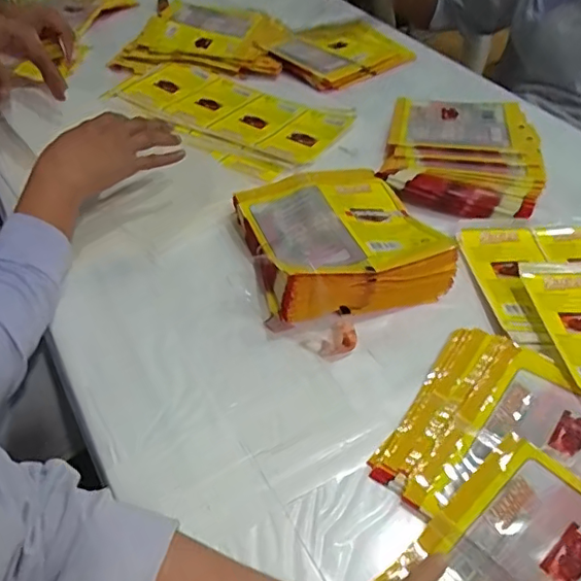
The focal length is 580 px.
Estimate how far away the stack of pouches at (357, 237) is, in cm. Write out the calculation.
Edge pixels: (247, 246), (457, 247)
True size ≈ 22.1 cm
Apparent size = sqrt((457 - 247)^2 + (247 - 246)^2) = 210 px
Depth = focal length * true size / apparent size = 580 * 22.1 / 210 = 61.0 cm
